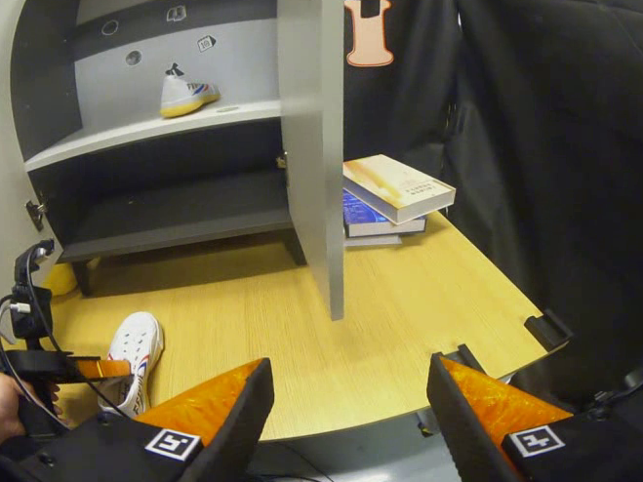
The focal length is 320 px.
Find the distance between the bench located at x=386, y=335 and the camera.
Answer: 445 mm
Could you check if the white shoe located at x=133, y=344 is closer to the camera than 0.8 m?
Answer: Yes
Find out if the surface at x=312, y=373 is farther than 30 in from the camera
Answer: No
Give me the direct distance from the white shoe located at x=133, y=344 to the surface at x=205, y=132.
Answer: 551 mm
